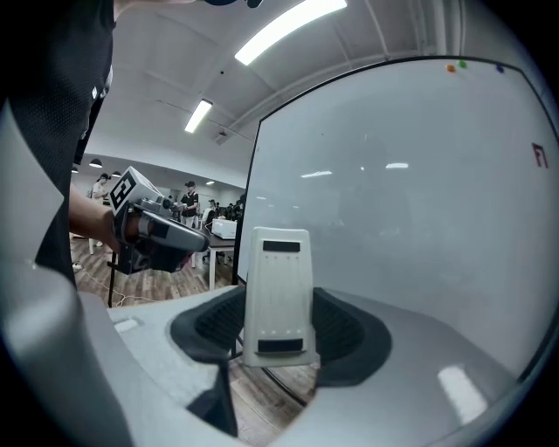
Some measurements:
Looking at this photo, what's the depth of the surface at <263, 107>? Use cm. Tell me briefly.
233 cm from the camera.
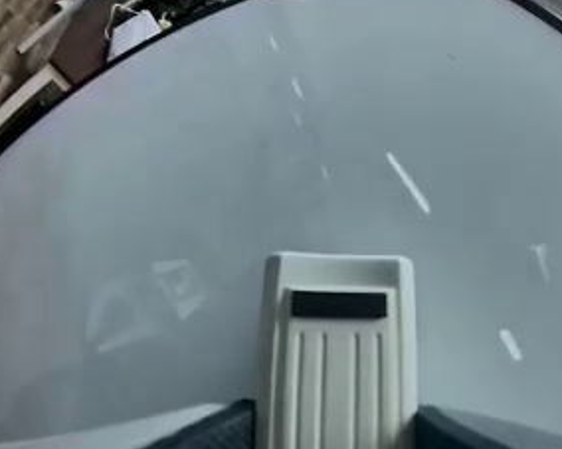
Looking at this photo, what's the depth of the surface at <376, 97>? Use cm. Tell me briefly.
19 cm from the camera.
